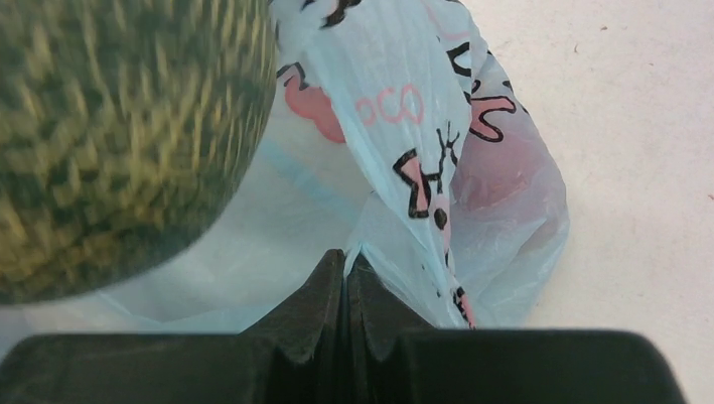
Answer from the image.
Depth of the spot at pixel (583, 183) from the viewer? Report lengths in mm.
Roughly 299 mm.
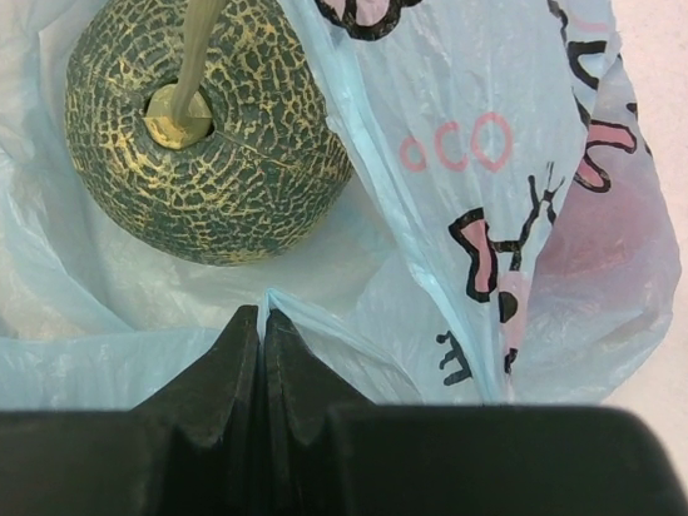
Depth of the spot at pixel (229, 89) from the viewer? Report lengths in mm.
Roughly 175 mm.
